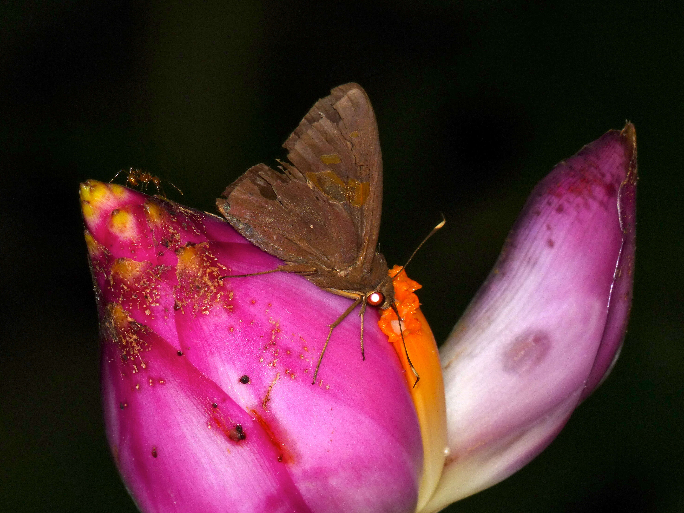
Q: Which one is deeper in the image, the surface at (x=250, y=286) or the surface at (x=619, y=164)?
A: the surface at (x=619, y=164)
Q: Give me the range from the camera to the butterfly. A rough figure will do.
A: approximately 0.11 m
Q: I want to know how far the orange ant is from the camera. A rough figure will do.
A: approximately 0.11 m
